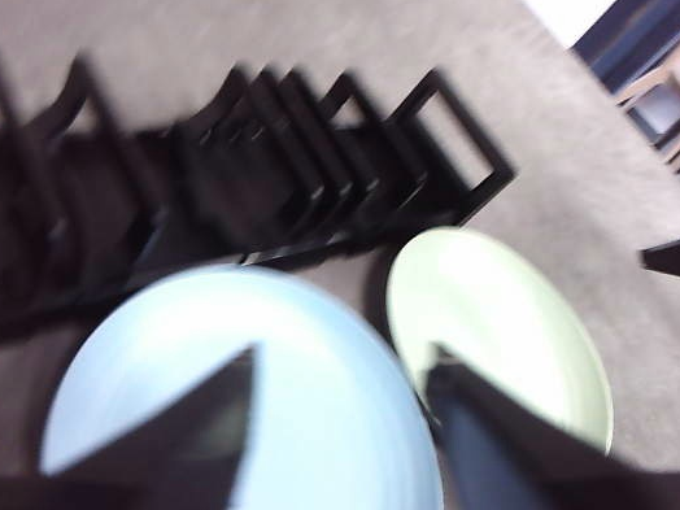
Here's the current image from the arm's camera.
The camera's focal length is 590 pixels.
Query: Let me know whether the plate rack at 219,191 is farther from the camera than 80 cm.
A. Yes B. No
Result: B
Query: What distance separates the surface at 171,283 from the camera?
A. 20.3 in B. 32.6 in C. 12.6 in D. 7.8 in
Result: C
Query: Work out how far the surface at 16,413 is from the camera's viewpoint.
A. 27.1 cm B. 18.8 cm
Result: A
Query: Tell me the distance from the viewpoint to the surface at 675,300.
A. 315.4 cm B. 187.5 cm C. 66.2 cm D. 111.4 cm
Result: C
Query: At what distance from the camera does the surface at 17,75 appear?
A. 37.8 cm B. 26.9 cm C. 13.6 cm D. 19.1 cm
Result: A
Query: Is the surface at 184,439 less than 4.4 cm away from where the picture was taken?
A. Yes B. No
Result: B
